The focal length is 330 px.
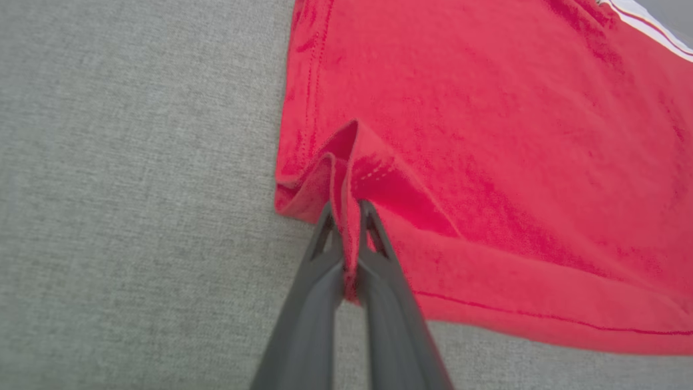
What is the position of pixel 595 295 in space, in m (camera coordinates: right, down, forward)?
(0.138, 0.056, 0.174)

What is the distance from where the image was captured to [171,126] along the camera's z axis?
154 mm

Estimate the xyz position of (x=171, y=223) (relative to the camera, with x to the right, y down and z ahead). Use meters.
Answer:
(-0.074, 0.012, 0.141)

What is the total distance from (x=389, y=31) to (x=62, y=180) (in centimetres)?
18.7

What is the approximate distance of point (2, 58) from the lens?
148 mm

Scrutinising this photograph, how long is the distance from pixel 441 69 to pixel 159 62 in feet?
0.520

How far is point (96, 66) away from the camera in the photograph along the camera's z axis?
0.156 meters

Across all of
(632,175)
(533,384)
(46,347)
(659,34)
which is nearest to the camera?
(46,347)

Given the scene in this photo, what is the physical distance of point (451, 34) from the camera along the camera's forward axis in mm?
213

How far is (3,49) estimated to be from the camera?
15.0 centimetres

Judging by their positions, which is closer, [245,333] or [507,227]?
[245,333]

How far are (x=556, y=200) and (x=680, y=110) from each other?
17.3cm

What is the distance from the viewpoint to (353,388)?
0.458 feet

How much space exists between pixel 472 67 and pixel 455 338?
0.537 feet

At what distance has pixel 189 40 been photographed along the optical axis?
0.171m

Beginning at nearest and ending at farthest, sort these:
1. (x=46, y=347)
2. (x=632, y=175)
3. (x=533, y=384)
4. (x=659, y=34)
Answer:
(x=46, y=347)
(x=533, y=384)
(x=632, y=175)
(x=659, y=34)

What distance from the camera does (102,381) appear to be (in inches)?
4.80

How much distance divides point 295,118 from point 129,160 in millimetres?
76

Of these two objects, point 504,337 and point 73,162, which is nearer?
point 73,162

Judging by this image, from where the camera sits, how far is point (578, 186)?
19.6cm

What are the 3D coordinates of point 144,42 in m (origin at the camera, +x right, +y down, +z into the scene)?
(-0.103, -0.078, 0.165)

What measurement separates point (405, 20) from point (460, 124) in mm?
80

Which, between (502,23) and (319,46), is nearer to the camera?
(319,46)
